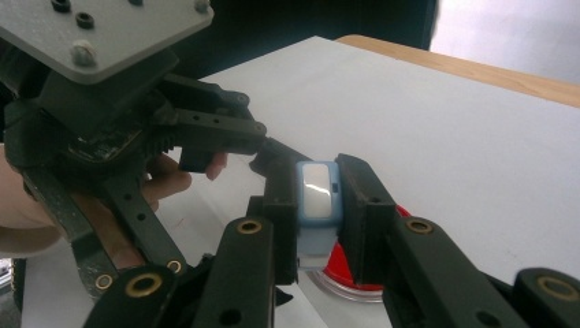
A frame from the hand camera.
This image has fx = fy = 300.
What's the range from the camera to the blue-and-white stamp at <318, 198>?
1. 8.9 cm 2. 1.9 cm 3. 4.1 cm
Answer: 1. 8.9 cm
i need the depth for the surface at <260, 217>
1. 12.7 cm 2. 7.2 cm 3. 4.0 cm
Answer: 2. 7.2 cm
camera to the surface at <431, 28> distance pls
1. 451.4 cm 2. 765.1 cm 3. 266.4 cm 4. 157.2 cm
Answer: 4. 157.2 cm
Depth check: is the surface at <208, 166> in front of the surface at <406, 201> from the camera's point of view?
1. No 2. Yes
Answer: 2. Yes
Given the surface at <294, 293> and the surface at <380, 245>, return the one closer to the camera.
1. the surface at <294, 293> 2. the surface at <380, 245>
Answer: 2. the surface at <380, 245>
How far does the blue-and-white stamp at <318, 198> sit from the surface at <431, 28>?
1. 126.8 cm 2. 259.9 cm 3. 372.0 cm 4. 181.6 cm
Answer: 4. 181.6 cm
